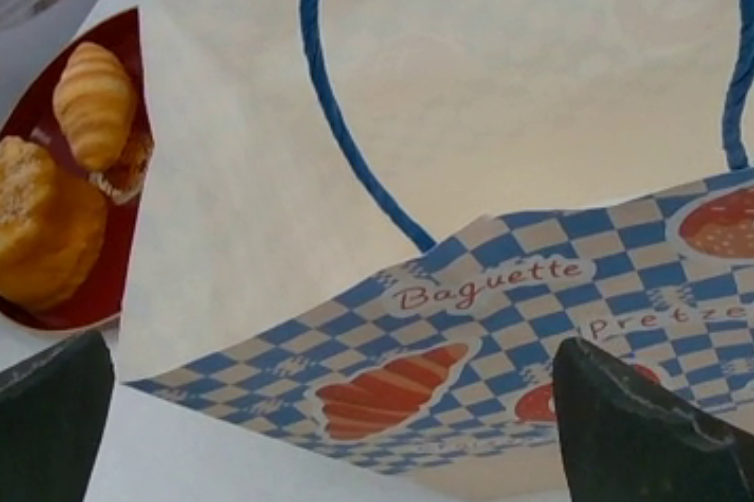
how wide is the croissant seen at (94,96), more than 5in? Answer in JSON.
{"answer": false}
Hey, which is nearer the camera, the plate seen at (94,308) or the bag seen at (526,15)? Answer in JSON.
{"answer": "bag"}
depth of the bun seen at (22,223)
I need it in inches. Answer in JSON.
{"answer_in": 24}
